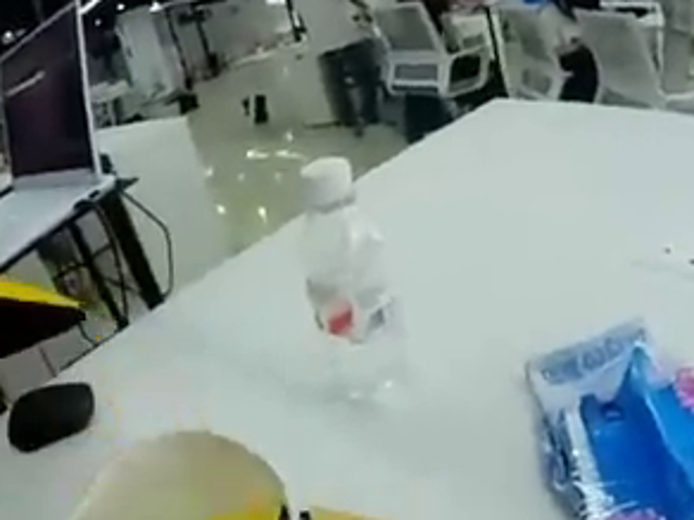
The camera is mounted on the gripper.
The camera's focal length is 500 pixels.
Query: In which direction, rightward or leftward from the camera, would a sideways sweep of the blue plastic packet seen at (x=647, y=461) bring it into contact with the bottle seen at (x=350, y=295)?
Result: leftward
Query: If you read the image row by row starting at the top edge, which of the bottle seen at (x=350, y=295) or the blue plastic packet seen at (x=647, y=461) comes up first?
Result: the bottle
Query: With depth measured from the camera, does `depth(the blue plastic packet seen at (x=647, y=461)) > depth(the bottle seen at (x=350, y=295))` hold?
Result: no
Query: If the picture were mirrored vertically, on which side of the bottle seen at (x=350, y=295) would the blue plastic packet seen at (x=647, y=461) show up, right or left?
Result: right
